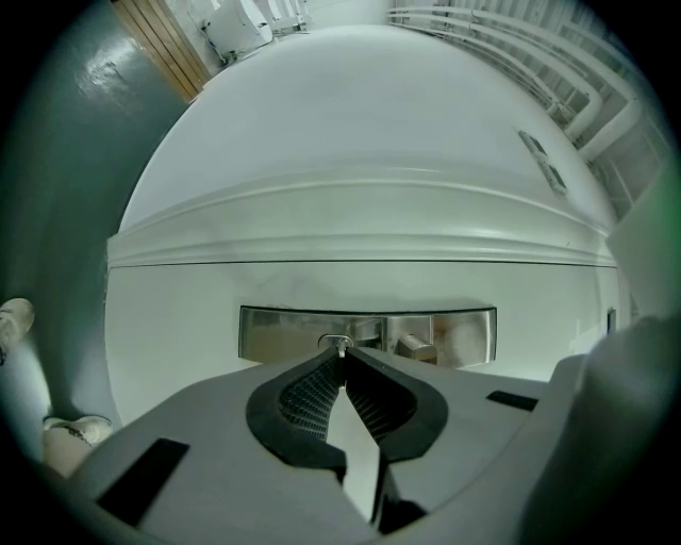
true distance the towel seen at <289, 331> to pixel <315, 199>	towel not visible
